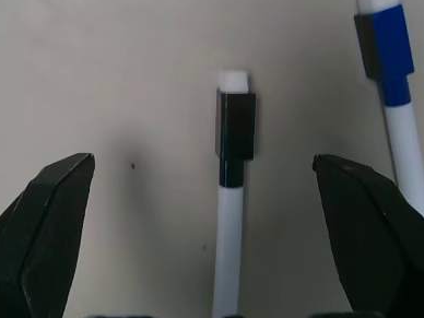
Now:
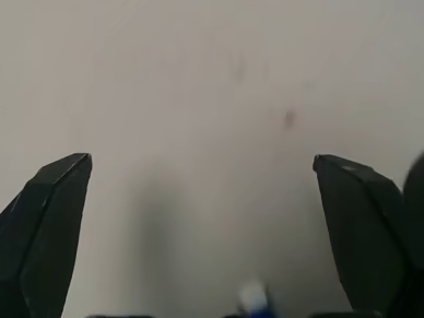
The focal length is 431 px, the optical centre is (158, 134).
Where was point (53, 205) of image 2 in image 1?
on the gripper
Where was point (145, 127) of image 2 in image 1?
out of view
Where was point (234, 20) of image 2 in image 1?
out of view
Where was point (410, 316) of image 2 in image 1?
on the gripper
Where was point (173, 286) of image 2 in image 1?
out of view
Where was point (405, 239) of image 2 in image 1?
on the gripper
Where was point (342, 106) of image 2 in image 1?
out of view
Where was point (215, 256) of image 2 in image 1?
out of view
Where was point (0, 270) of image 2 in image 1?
on the gripper
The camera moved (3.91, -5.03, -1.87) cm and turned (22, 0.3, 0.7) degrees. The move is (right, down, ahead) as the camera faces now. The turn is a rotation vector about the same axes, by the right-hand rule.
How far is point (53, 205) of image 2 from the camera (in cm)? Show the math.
Same point in image 1: it moves with the camera, so can't triangulate
Estimated depth ≈ 9.5 cm
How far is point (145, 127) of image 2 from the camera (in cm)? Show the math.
Same point in image 1: out of view, so can't triangulate
Estimated depth ≈ 18.1 cm
